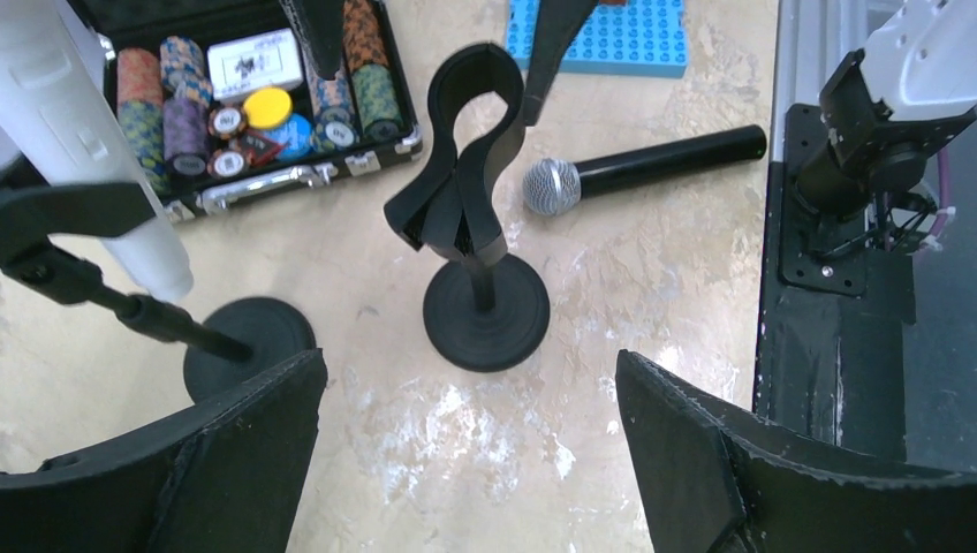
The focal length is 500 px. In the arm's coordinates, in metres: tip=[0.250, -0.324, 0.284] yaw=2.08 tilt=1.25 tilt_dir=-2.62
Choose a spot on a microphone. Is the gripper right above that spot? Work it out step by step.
Microphone: at (561, 183)
Spot straight below the gripper: (503, 446)
Gap right in the image ≈ 0.055 m
Gap up in the image ≈ 0.209 m
Image right, in the arm's axes = (cos(yaw), sin(yaw)) = (cos(2.08), sin(2.08)) = (-0.487, 0.873)
Image up, in the arm's axes = (-sin(yaw), cos(yaw)) = (-0.873, -0.487)
Move = gap right × image right + gap up × image up = 0.055 × (-0.487, 0.873) + 0.209 × (-0.873, -0.487) = (-0.209, -0.054) m
Target = tip + move = (0.250, -0.324) + (-0.209, -0.054) = (0.041, -0.378) m
Length of the move = √((-0.209)² + (-0.054)²) = 0.216 m
Lined up (within 0.02 m)? 0.216 ≥ 0.02, so no
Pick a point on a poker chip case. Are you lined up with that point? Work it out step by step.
Poker chip case: at (385, 121)
Spot straight below the gripper: (503, 446)
Gap right in the image ≈ -0.106 m
Gap up in the image ≈ 0.286 m
Image right, in the arm's axes = (cos(yaw), sin(yaw)) = (cos(2.08), sin(2.08)) = (-0.487, 0.873)
Image up, in the arm's axes = (-sin(yaw), cos(yaw)) = (-0.873, -0.487)
Move = gap right × image right + gap up × image up = -0.106 × (-0.487, 0.873) + 0.286 × (-0.873, -0.487) = (-0.198, -0.232) m
Target = tip + move = (0.250, -0.324) + (-0.198, -0.232) = (0.052, -0.556) m
Length of the move = √((-0.198)² + (-0.232)²) = 0.305 m
Lined up (within 0.02 m)? 0.305 ≥ 0.02, so no
